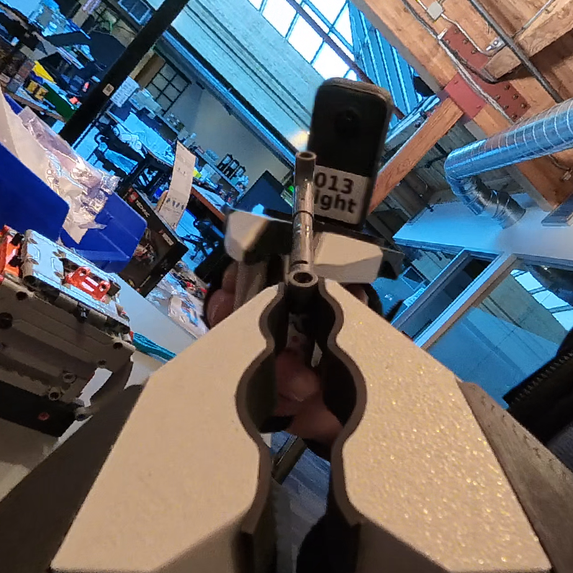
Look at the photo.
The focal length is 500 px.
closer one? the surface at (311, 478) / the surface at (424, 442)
The nearer one is the surface at (424, 442).
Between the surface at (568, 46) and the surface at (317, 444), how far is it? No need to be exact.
I get 14 ft.
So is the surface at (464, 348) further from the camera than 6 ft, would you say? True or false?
true
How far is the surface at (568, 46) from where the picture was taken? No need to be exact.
12 ft or so.
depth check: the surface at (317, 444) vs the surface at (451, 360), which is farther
I think the surface at (451, 360).
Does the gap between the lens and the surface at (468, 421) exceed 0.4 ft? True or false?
false
